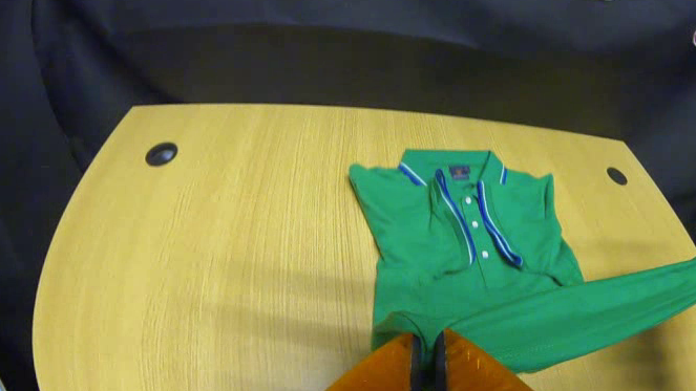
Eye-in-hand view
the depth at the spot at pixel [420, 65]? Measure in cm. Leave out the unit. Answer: 48.9
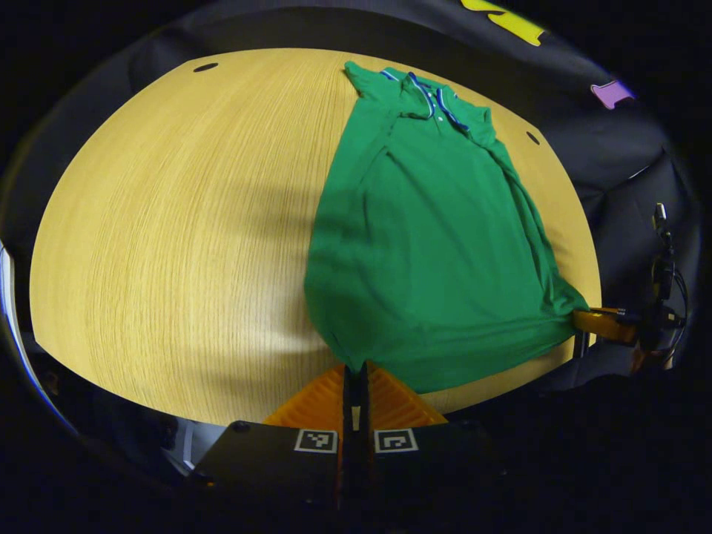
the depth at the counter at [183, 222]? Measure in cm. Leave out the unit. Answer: 15.3
